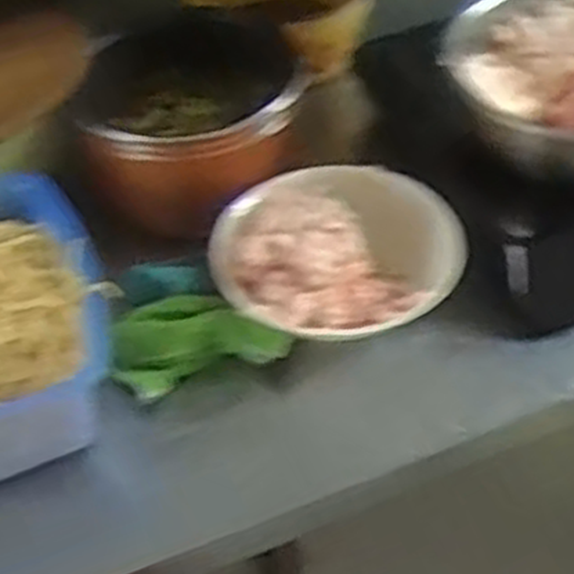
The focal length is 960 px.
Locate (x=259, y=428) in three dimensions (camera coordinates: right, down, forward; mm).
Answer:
(-24, 125, 844)

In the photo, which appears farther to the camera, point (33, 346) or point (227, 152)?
point (227, 152)

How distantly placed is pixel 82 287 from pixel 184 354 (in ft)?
0.365

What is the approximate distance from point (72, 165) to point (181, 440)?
12.08 inches

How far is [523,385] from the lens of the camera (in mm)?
854

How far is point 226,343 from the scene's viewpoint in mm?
870

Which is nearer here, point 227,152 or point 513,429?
point 513,429

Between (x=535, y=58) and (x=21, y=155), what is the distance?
0.517m

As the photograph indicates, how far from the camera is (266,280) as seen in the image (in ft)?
2.830

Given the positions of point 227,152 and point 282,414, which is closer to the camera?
point 282,414

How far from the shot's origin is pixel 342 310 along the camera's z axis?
847 millimetres

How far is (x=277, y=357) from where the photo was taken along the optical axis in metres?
0.864

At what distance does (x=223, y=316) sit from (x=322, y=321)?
0.090 meters

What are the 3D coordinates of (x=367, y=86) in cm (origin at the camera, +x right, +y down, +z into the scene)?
(9.3, -23.0, 111.0)

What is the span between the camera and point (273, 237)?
0.852 metres

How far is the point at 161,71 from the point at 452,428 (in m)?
0.554

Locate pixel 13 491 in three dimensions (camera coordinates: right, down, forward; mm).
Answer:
(-234, 176, 824)

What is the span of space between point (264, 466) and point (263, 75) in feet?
1.714

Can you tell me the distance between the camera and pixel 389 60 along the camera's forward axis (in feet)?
3.573

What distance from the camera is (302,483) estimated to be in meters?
0.800

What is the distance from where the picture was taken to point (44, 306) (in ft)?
2.691
